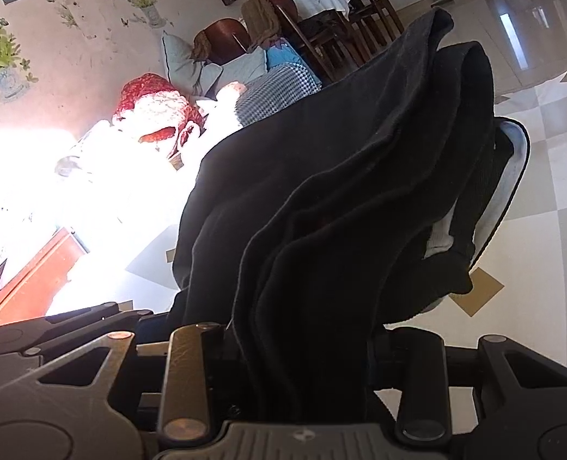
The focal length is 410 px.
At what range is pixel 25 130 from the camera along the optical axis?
4.995ft

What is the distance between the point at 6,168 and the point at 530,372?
184.9 cm

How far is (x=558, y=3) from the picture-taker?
188.4 centimetres

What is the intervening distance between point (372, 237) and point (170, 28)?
9.352 feet

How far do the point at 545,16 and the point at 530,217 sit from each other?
2374mm

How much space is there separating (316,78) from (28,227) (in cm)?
184.9

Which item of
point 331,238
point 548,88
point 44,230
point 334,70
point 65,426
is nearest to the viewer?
point 65,426

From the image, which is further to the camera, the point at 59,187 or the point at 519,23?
the point at 519,23

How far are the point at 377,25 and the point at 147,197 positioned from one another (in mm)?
2828

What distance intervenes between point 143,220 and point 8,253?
1.603ft

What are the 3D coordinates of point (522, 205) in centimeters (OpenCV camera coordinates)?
(26.1, -2.5, 38.9)

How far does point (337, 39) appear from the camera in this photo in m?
2.543

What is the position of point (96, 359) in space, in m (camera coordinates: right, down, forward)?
(-0.042, 0.029, 0.082)

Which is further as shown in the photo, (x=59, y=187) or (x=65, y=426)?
(x=59, y=187)

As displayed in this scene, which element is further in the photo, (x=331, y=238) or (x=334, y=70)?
(x=334, y=70)

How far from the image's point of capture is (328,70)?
245.5cm

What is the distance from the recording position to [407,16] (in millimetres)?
3875

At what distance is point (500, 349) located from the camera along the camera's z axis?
0.257ft

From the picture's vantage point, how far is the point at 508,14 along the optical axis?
7.493ft

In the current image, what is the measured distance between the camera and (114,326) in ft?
0.583

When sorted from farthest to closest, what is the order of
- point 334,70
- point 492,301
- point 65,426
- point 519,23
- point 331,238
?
point 334,70 → point 519,23 → point 492,301 → point 331,238 → point 65,426

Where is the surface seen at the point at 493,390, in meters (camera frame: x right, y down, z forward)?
(0.042, 0.033, 0.069)

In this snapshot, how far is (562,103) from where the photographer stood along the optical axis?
556 millimetres
